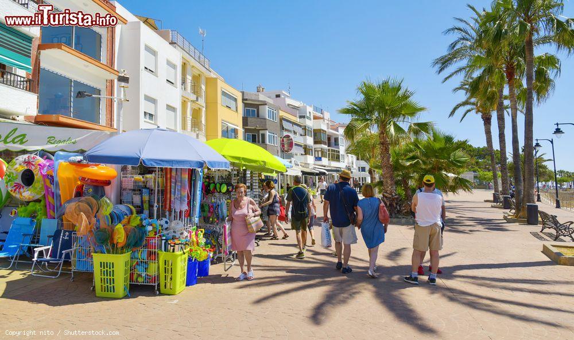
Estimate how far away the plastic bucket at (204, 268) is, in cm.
598.8
